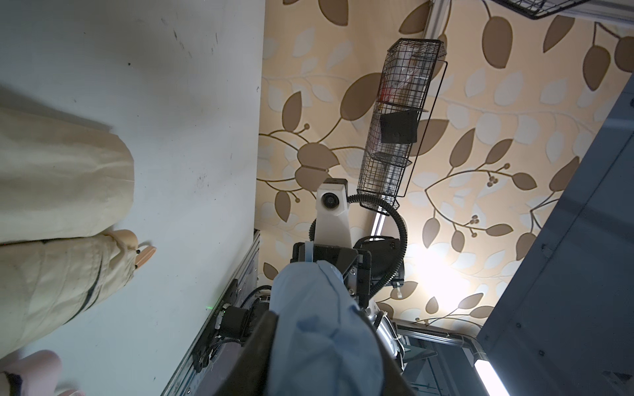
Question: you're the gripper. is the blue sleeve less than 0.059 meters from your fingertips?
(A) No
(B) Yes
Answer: (B)

